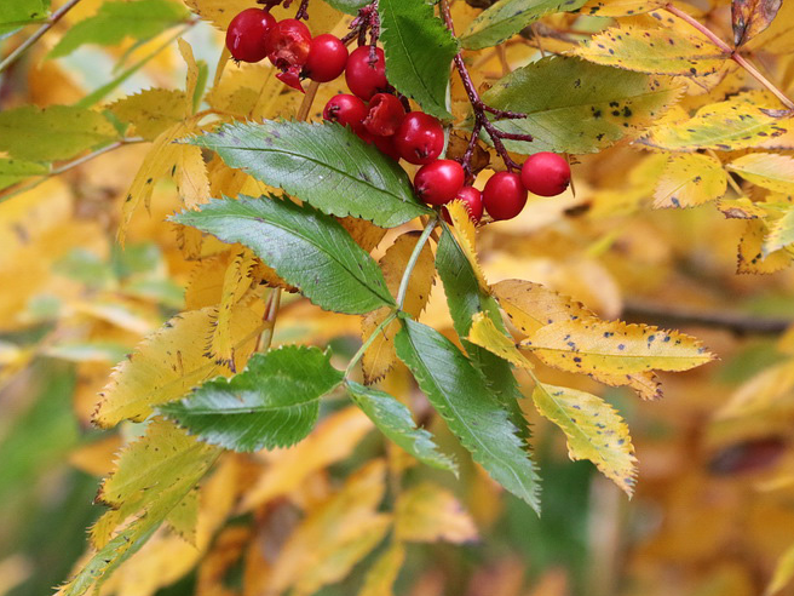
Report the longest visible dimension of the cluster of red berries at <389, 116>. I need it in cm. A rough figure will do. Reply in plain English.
I make the cluster of red berries at <389, 116> about 6 cm.
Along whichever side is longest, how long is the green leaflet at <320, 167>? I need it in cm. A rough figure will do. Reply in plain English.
Probably 4 cm.
